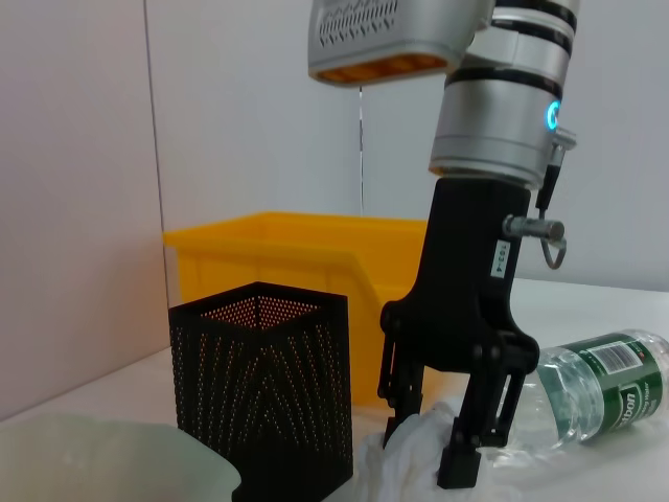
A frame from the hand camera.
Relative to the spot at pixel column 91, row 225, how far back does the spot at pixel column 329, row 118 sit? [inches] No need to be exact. About 12 in.
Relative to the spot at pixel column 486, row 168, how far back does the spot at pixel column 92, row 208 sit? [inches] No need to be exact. About 10 in.
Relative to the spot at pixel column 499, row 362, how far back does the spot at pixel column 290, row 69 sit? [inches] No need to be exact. About 19 in.
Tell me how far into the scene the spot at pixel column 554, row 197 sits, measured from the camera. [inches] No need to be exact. About 31 in.
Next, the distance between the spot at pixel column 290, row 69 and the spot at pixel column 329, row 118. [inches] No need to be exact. About 4 in.
